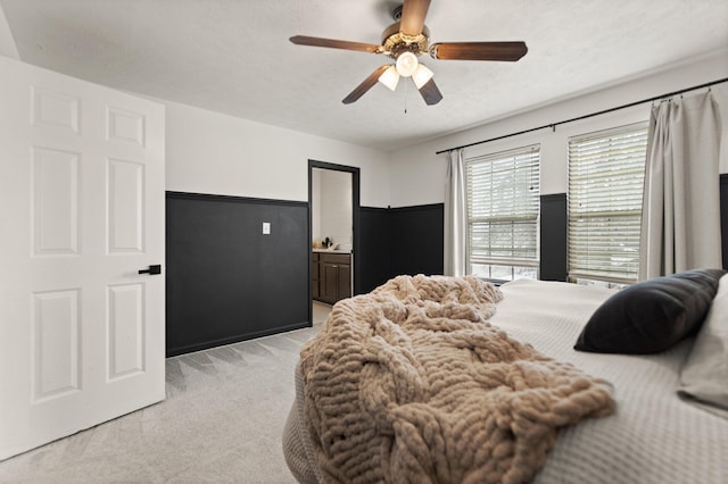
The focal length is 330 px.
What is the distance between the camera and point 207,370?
2787 mm

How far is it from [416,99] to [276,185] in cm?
184

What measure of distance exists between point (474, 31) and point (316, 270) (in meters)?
4.24

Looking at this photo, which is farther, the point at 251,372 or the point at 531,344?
the point at 251,372

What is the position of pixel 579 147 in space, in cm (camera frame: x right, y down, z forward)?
(209, -92, 317)

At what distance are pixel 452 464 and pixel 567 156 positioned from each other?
3409 mm

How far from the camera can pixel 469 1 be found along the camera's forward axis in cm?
184

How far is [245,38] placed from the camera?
215 centimetres

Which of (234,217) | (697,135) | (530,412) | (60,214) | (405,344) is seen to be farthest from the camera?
(234,217)

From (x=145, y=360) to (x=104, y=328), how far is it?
345 millimetres

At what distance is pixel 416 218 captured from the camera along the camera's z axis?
4707 millimetres

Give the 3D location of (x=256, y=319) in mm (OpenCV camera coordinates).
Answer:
(-1219, 883, 3703)

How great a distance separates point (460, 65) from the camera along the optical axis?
2523 millimetres

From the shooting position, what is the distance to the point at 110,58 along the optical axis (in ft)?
7.89

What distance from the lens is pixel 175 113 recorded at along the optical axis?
10.4 feet

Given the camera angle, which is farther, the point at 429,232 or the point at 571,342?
the point at 429,232

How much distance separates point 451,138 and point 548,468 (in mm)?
4155

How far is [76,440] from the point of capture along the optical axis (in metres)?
1.85

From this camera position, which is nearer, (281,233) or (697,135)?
(697,135)

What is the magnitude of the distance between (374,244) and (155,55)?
3378 mm

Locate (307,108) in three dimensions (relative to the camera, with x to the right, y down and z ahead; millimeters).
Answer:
(-573, -1360, 3324)

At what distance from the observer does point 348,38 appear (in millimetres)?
2189

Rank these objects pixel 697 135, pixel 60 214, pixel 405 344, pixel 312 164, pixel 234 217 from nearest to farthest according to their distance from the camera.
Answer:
pixel 405 344, pixel 60 214, pixel 697 135, pixel 234 217, pixel 312 164
